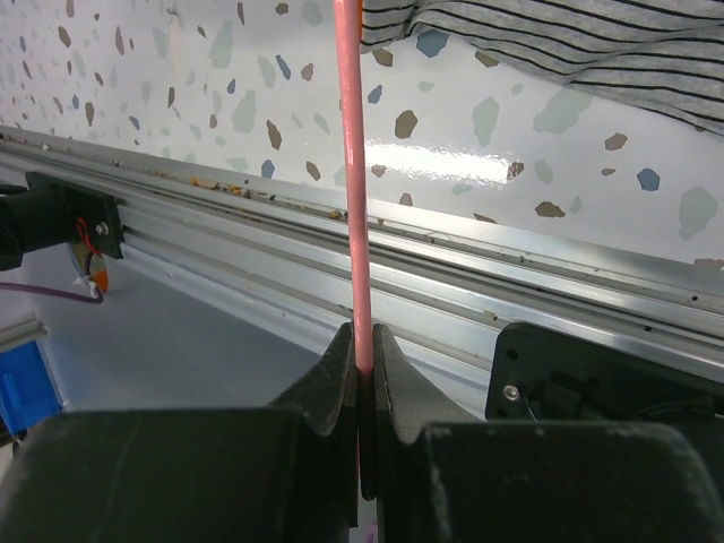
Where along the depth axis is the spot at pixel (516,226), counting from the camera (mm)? Approx. 222 millimeters
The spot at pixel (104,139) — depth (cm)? Approx. 42.8 centimeters
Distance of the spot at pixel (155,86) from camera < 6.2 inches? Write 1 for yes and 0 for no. 0
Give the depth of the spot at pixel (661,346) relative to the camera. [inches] Approx. 7.9 inches
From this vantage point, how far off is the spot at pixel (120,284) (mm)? Approx. 516 millimeters
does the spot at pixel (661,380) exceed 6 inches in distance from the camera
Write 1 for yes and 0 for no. 1
